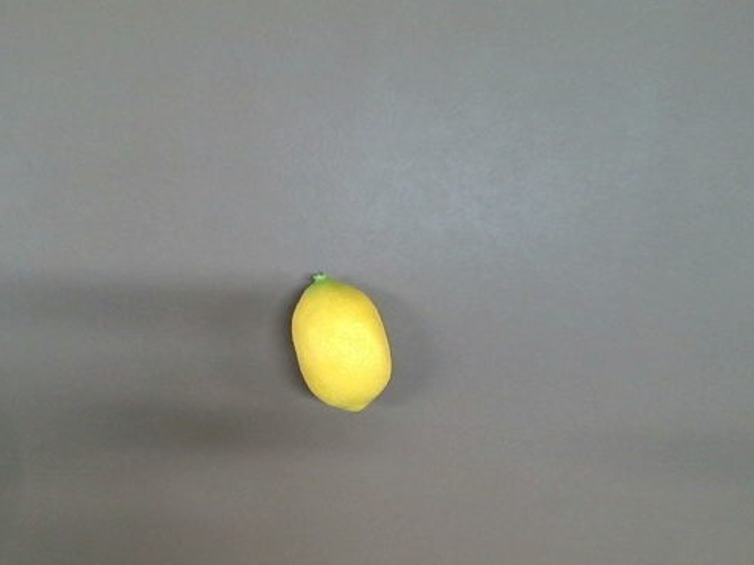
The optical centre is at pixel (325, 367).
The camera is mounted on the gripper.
What is the 3D position of the lemon relative to the camera, given as x, y, z in mm with axes x right, y down, z forward? 8, -25, 375
